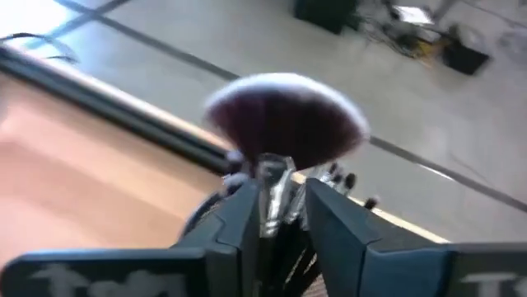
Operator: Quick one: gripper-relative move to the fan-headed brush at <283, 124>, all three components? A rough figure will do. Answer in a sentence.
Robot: For the tool tip to get to the fan-headed brush at <283, 124>, move it 0.00m to the left, 0.02m up and 0.03m forward.
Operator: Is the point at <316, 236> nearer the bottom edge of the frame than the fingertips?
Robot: Yes.
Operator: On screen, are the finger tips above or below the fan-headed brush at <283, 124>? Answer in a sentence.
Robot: The finger tips appear below the fan-headed brush at <283, 124> in the photo.
